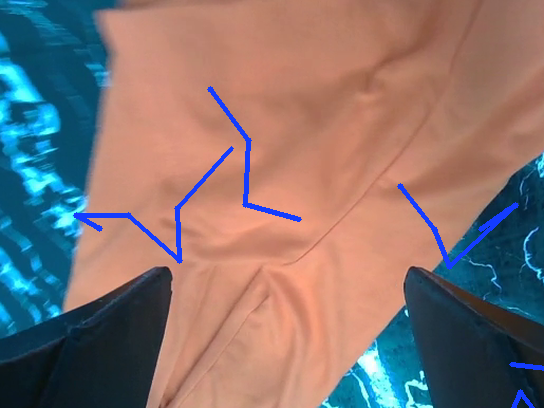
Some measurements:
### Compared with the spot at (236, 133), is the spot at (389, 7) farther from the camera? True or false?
False

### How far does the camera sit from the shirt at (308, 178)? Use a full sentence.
Measured from the camera, the shirt at (308, 178) is 23.9 centimeters away.

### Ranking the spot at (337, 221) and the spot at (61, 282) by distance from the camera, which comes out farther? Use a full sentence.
As for the spot at (337, 221) and the spot at (61, 282), the farther away is the spot at (61, 282).

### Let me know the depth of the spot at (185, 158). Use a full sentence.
Judging by eye, the spot at (185, 158) is 25.7 centimeters from the camera.

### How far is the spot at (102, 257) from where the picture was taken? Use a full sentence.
The depth of the spot at (102, 257) is 32.0 centimeters.

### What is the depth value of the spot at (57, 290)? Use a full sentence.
The distance from the camera to the spot at (57, 290) is 36.0 centimeters.

